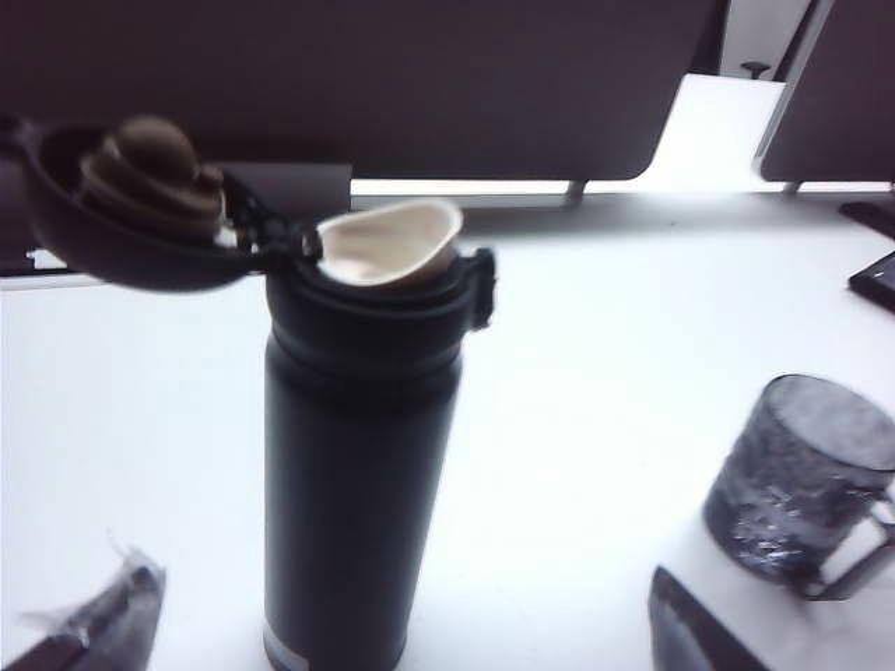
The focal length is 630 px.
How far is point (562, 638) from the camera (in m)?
0.314
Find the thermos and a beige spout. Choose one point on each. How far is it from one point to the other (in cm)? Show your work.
Thermos: at (361, 463), depth ≈ 19.2 cm
Beige spout: at (388, 238), depth ≈ 19.2 cm
Difference across the image ≈ 6.9 cm
Depth difference = 19.2 - 19.2 = 0.0 cm
Total distance = √(difference across the image² + depth difference²) = √(6.9² + 0.0²) = 6.9 cm
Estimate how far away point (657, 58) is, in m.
0.722
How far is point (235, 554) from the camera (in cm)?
32.1
